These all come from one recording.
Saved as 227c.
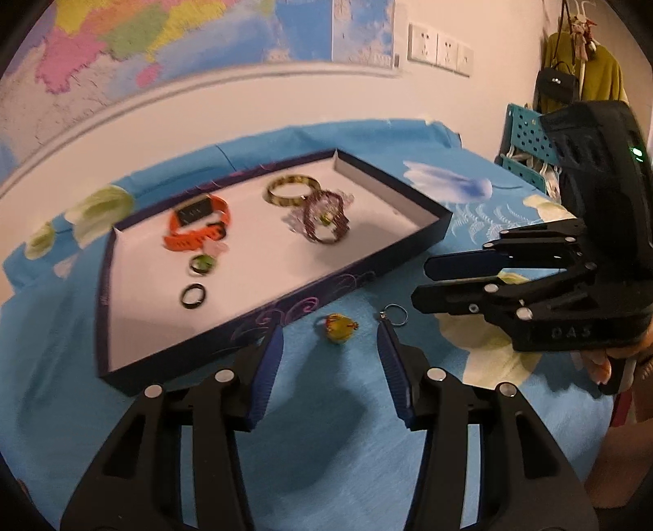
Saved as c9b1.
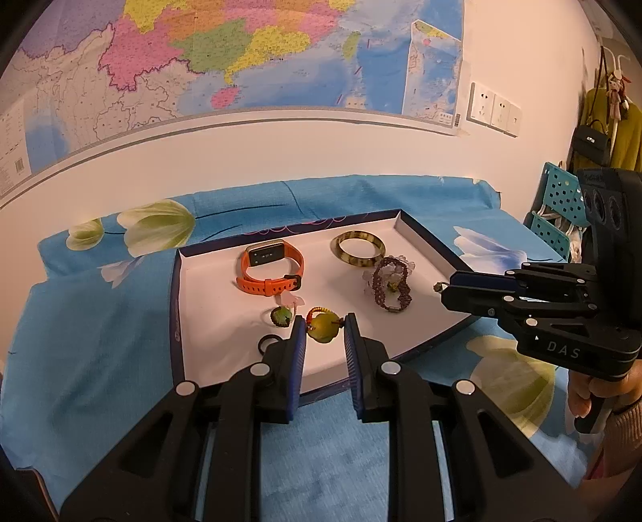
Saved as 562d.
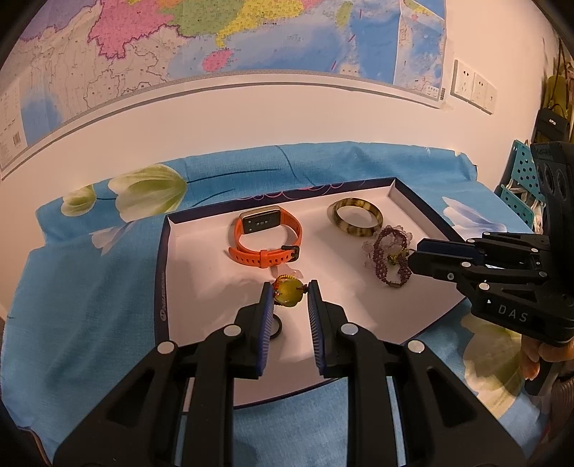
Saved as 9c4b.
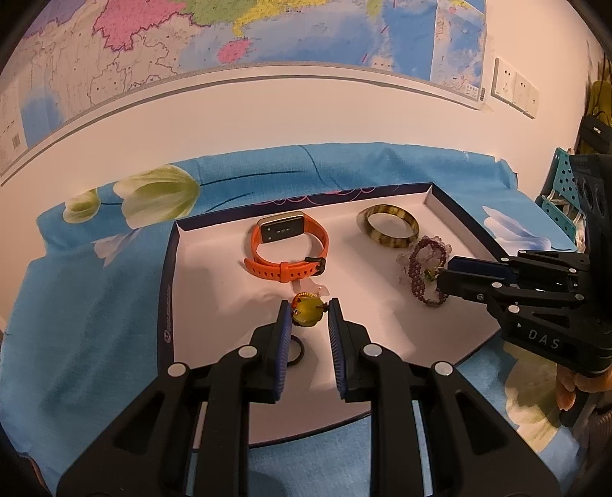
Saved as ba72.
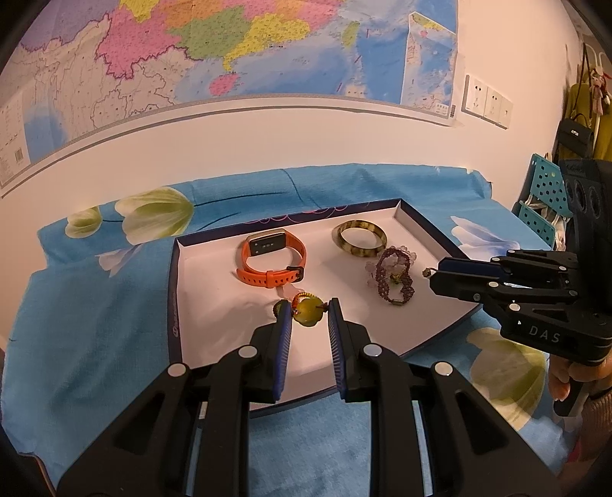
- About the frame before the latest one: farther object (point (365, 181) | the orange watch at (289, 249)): point (365, 181)
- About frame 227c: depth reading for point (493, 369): 13.2 cm
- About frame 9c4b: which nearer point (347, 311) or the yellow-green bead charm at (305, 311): the yellow-green bead charm at (305, 311)
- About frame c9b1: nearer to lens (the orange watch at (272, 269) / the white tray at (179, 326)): the white tray
